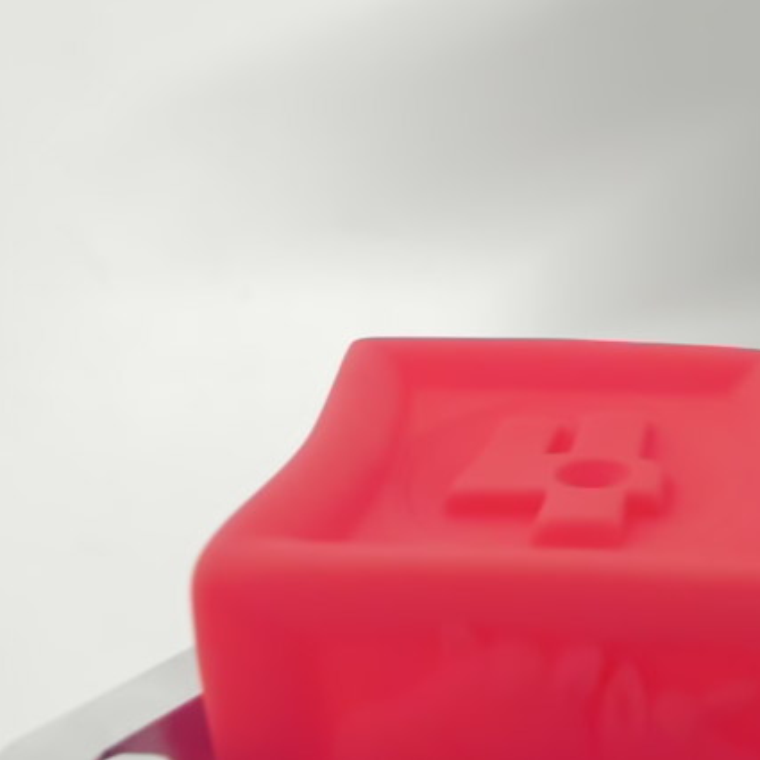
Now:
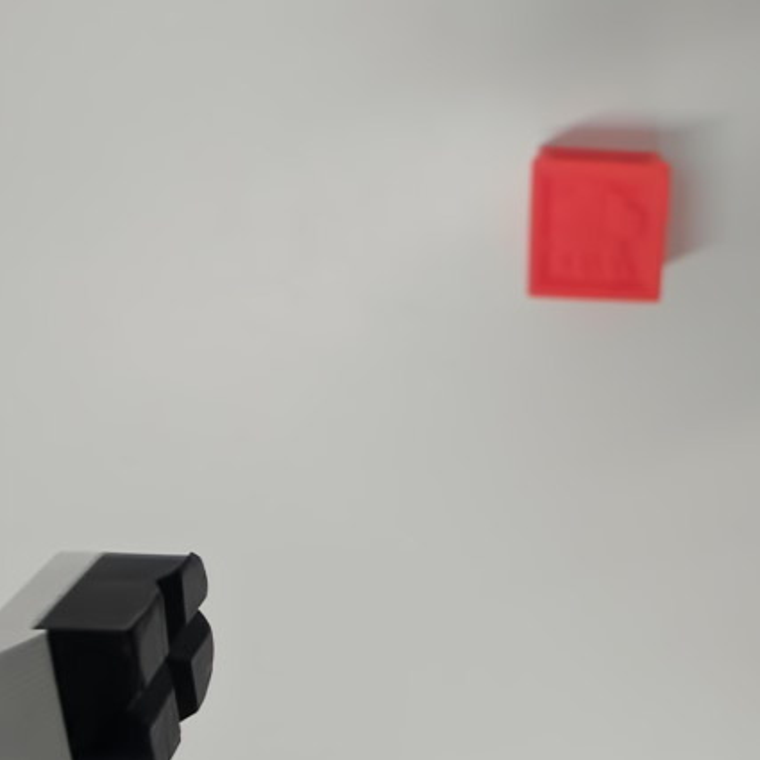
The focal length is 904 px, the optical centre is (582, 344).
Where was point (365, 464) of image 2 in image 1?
out of view
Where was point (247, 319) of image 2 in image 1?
out of view
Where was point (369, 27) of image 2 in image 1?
out of view
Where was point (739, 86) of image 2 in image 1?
[641, 136]
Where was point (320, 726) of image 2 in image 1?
out of view
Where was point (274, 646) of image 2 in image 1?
out of view
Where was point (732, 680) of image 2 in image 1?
out of view
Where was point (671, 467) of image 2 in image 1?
out of view
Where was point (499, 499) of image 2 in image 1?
out of view
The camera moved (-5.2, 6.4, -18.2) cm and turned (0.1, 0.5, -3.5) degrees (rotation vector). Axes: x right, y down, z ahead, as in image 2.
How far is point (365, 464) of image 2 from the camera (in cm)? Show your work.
Match in image 1: out of view, so can't triangulate
Depth by eye ≈ 44.3 cm
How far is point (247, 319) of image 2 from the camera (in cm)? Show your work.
Match in image 1: out of view, so can't triangulate
Depth by eye ≈ 42.3 cm
